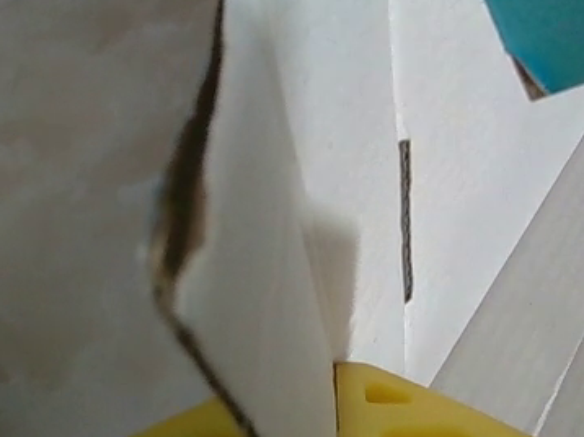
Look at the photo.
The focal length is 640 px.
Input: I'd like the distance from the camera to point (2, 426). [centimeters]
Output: 21.4 centimeters
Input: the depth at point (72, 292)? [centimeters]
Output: 23.4 centimeters
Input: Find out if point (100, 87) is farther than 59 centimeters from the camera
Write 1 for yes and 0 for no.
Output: 0
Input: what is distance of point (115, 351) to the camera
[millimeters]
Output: 221 millimeters
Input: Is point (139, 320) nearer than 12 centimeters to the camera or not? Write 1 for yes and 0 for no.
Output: 0
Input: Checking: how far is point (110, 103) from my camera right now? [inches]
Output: 10.8 inches
